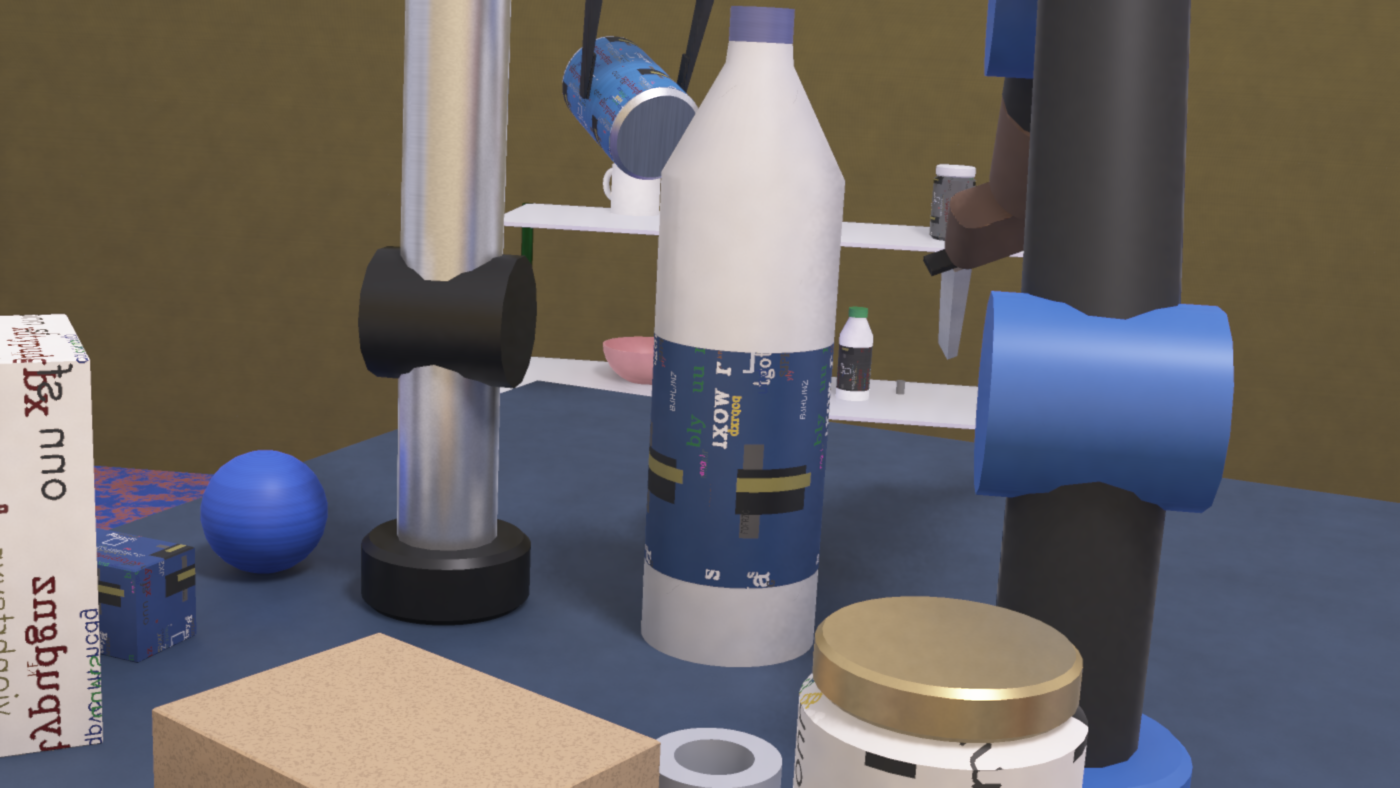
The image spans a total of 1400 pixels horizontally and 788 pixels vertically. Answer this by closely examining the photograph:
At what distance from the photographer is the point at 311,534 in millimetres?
839

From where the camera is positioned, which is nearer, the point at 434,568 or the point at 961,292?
the point at 434,568

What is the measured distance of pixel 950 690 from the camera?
1.330ft

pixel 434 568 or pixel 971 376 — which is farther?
pixel 971 376

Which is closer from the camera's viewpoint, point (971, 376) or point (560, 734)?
point (560, 734)

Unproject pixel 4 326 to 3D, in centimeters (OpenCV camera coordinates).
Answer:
(-29.4, -2.9, 66.1)

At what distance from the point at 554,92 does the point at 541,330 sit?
21.23 inches

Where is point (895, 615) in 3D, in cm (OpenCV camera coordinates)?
(5.7, 6.5, 45.7)

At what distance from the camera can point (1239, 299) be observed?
135.42 inches

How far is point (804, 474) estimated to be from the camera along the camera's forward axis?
0.750 meters

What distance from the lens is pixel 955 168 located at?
7.667 ft

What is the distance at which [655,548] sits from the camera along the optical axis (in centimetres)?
76.7

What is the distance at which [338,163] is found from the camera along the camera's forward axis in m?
3.562

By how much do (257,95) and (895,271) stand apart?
1496 millimetres

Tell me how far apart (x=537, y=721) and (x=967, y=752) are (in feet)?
0.666

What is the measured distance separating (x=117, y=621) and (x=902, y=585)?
418mm

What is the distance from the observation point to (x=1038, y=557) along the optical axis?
1.894 ft
